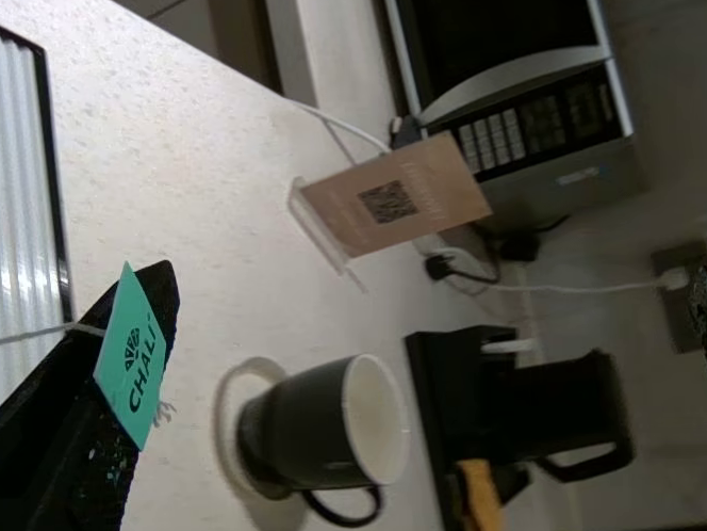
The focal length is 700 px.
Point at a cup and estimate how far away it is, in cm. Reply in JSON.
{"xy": [323, 431], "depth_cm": 44.6}
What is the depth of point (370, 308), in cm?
73.1
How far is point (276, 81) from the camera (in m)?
0.781
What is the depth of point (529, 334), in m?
1.221
